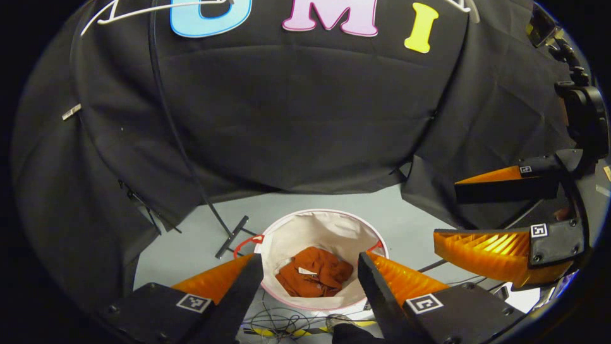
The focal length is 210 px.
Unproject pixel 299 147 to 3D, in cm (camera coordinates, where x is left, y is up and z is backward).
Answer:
(2.6, 12.4, -90.1)

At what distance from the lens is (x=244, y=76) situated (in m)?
0.60

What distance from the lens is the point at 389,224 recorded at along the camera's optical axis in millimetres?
1101

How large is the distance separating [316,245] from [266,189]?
0.49m

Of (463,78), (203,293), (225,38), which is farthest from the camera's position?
(463,78)

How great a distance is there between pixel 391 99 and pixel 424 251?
969mm

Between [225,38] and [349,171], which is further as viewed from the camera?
[349,171]

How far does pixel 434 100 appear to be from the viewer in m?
0.78

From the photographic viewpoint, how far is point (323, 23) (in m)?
0.49

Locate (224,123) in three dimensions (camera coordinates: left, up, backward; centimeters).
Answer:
(32.0, 21.3, -73.1)

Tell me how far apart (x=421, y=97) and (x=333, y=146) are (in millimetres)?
504

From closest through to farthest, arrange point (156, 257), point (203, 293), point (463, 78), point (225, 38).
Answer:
point (203, 293) < point (225, 38) < point (463, 78) < point (156, 257)

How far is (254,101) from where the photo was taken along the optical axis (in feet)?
2.25

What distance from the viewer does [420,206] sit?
1155 mm

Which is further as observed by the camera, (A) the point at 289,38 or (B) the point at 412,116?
(B) the point at 412,116

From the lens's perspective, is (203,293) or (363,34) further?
(363,34)

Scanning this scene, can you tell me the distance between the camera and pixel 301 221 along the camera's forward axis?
26.27 inches

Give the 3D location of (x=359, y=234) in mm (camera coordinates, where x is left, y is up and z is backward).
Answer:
(-186, -248, -658)

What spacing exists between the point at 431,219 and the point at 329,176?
2.504 feet

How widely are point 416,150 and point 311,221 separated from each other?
80.5 cm

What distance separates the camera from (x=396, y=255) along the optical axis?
37.69 inches

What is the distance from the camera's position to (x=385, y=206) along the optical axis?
1.19 m

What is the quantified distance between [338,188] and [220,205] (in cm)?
74.6
